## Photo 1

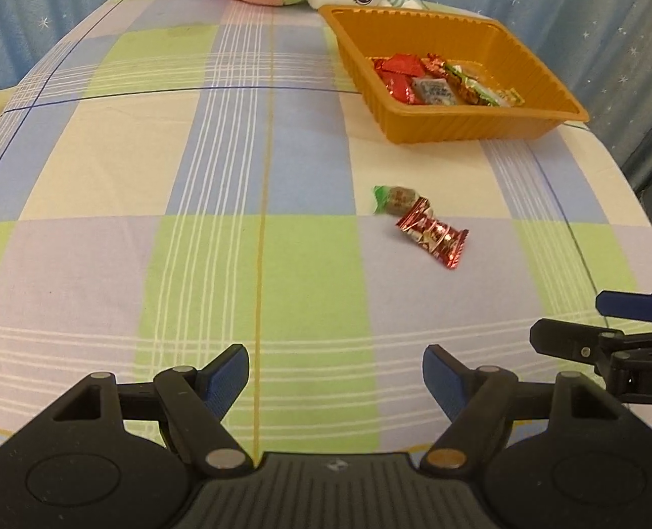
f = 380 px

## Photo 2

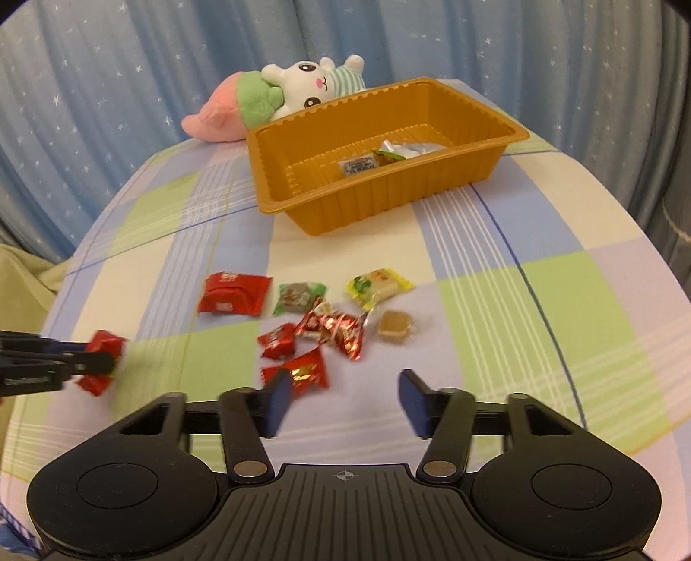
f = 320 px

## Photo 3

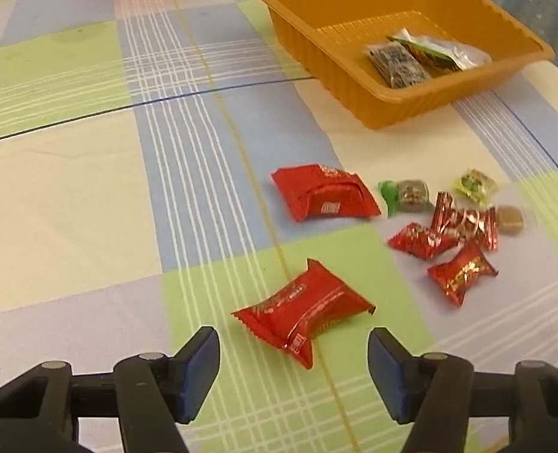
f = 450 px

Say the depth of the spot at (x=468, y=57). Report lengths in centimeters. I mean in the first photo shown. 44.9
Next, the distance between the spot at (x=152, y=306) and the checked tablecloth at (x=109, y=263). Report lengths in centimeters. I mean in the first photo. 5.2
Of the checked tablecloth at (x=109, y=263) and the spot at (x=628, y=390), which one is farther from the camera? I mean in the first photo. checked tablecloth at (x=109, y=263)
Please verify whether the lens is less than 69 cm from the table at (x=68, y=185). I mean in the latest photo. yes
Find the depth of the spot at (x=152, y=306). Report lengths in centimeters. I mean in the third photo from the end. 23.1
